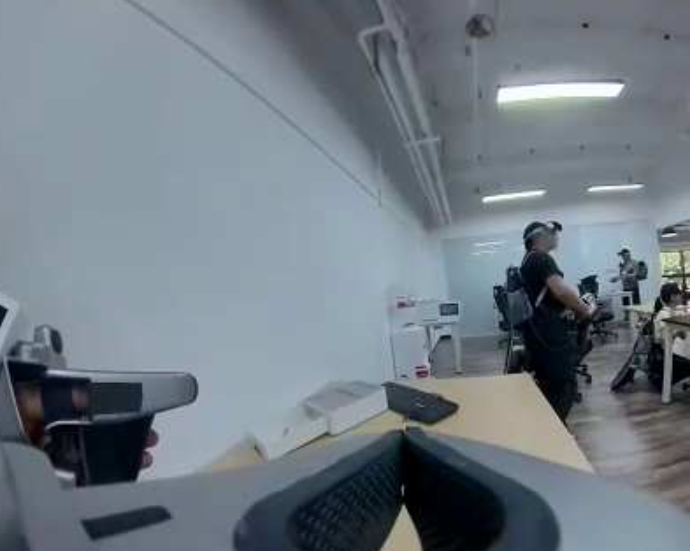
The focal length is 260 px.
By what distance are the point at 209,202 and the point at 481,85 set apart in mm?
3179

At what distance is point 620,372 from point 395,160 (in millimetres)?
3601

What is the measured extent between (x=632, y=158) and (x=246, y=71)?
19.791ft

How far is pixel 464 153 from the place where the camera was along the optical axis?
4.07 m

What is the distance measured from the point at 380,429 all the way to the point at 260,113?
136.2 centimetres

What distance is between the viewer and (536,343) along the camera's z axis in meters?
1.28

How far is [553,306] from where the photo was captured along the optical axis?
1273 mm

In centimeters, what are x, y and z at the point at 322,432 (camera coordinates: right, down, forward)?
(-8.6, 47.6, 74.6)

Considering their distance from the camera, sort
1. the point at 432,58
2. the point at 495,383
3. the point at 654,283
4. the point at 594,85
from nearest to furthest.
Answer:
the point at 495,383
the point at 594,85
the point at 432,58
the point at 654,283

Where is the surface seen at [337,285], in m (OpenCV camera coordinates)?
(-0.043, 0.057, 1.595)

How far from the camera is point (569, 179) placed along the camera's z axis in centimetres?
374.1

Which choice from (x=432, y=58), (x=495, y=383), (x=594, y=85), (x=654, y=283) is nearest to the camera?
(x=495, y=383)

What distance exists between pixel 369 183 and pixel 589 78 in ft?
9.43

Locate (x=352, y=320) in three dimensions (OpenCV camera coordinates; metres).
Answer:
(0.040, 0.285, 1.687)

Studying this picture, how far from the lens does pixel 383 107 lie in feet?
9.17

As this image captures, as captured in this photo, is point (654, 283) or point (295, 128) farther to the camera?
point (654, 283)

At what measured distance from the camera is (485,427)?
24.22 inches

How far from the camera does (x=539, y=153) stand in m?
3.80

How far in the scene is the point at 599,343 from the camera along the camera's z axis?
2752 millimetres

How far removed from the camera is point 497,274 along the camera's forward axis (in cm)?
453.7

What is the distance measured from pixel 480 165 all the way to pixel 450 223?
129.6 centimetres

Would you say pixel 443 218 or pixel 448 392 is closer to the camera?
pixel 448 392

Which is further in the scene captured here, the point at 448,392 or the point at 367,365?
the point at 367,365
